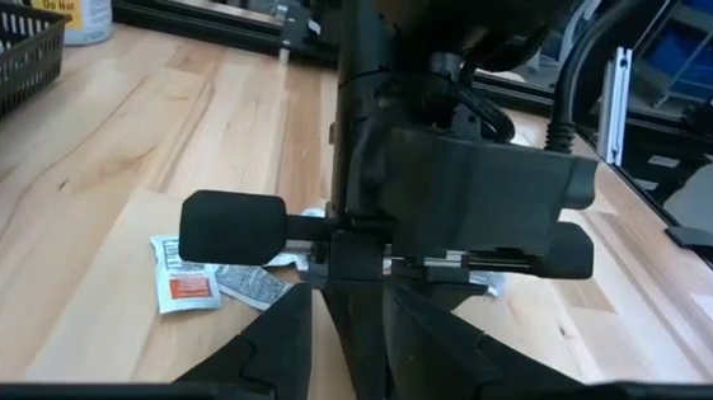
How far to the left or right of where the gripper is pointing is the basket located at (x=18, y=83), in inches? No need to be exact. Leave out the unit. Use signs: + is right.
-9
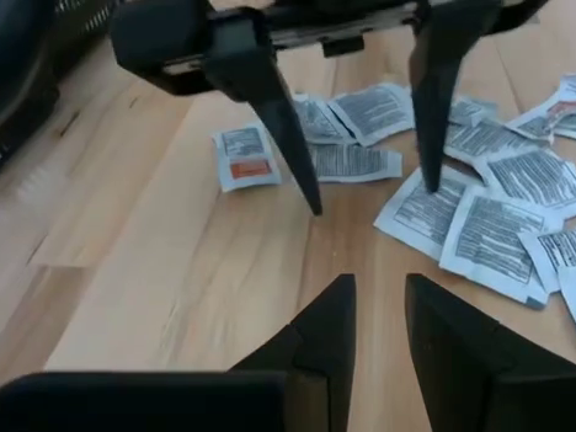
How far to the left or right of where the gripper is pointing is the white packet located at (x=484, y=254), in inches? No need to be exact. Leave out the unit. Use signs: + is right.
2
